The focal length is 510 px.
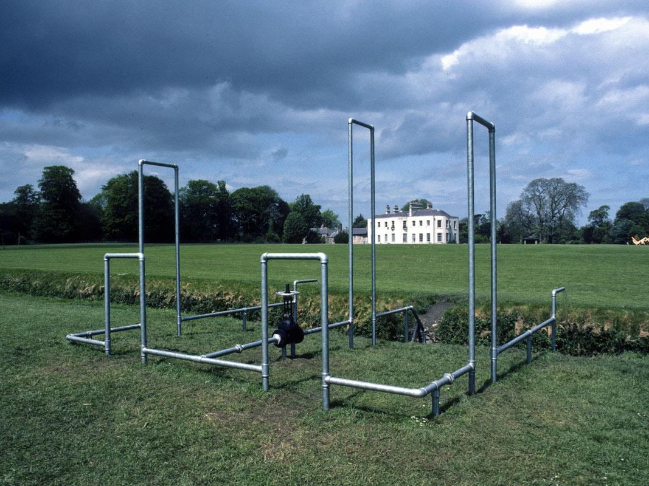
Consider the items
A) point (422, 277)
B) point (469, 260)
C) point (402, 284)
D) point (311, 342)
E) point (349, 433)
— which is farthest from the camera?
point (422, 277)

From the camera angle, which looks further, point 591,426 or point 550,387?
point 550,387

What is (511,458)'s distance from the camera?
3.79m

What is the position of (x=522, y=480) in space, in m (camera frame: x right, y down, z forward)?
(1.34, 1.60, 3.46)

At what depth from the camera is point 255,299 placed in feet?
39.1

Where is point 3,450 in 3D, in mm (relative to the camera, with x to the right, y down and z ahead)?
(-2533, 1639, 4053)

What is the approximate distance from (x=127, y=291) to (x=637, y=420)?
12863mm

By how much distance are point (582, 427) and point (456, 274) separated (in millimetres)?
14946

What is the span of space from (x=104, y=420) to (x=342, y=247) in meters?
43.9

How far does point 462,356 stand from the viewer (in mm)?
6984

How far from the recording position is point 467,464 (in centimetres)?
368

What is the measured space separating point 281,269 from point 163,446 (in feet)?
59.0

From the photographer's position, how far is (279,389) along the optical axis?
557cm

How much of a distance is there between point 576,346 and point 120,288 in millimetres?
11706

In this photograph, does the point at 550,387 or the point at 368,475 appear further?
the point at 550,387

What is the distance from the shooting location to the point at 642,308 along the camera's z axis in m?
8.26

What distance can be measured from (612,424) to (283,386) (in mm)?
3221

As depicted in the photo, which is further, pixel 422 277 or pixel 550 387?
pixel 422 277

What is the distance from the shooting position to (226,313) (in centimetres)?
937

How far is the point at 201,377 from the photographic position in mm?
5998

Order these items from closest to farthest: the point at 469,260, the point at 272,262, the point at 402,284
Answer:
the point at 469,260 < the point at 402,284 < the point at 272,262

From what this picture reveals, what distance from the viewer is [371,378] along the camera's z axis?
594 cm

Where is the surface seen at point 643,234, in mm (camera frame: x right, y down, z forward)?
(48233, -1231, 77363)
